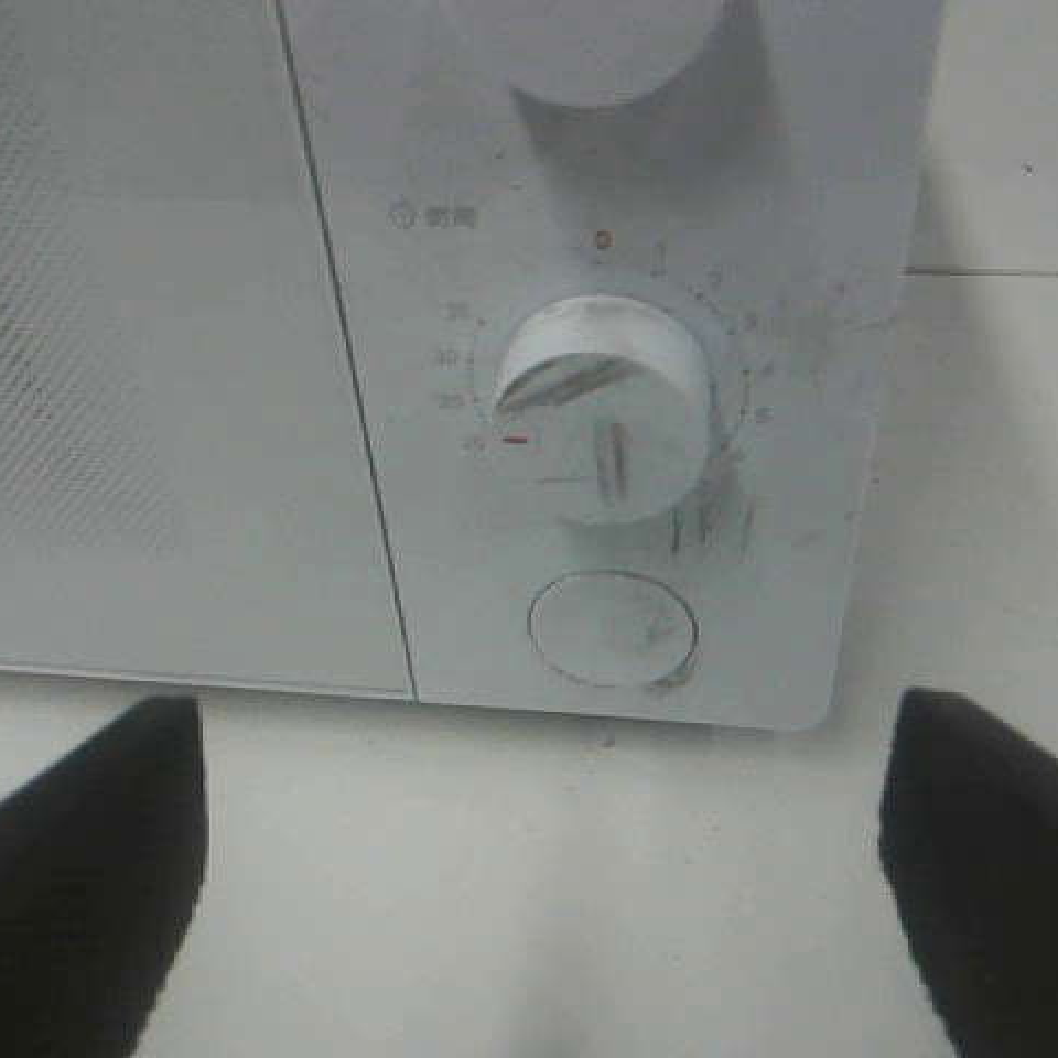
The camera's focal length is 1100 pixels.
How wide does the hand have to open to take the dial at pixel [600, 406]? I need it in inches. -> About 1.4 inches.
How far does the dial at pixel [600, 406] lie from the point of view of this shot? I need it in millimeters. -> About 177 millimeters.
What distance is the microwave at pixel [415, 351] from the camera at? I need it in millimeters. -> About 195 millimeters.
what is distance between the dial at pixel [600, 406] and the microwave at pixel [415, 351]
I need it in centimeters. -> About 3.8 centimeters.
